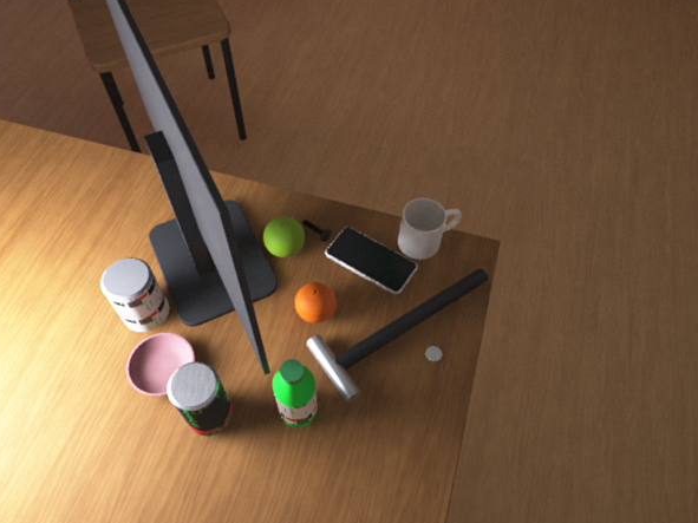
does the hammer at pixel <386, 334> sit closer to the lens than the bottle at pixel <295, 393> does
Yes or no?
no

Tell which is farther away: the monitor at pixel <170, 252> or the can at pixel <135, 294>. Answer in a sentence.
The monitor is further.

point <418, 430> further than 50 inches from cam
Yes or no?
no

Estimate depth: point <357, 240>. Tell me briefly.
Approximately 38.4 inches.

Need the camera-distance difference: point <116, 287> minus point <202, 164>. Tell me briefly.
12.7 inches behind.

